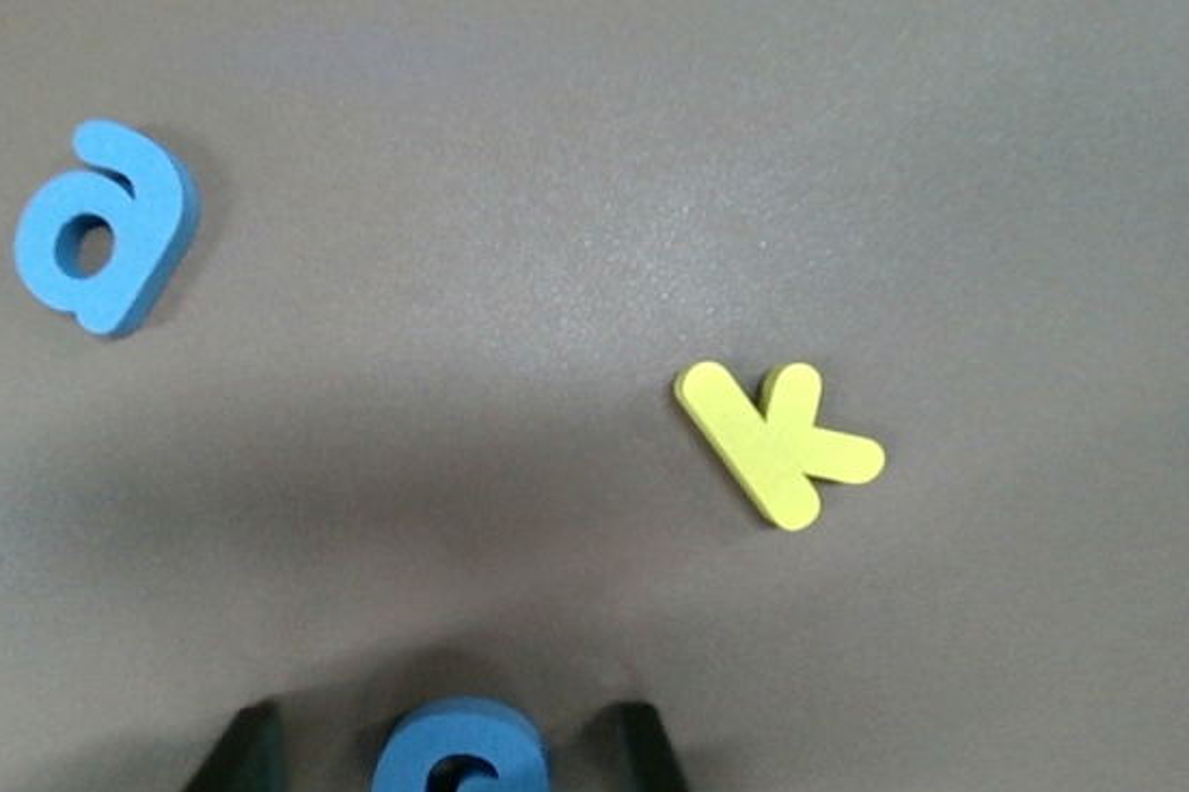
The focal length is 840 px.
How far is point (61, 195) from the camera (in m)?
0.139
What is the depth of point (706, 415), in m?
0.141
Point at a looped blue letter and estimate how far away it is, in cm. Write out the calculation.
Pixel: (137, 188)
Endpoints: (57, 309), (157, 145)
Size in pixels = sqrt((157 - 57)**2 + (309 - 145)**2) = 192 px
Actual size ~ 3.2 cm
Depth = focal length * actual size / size in pixels = 840 * 3.2 / 192 = 14.0 cm
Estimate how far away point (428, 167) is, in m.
0.146
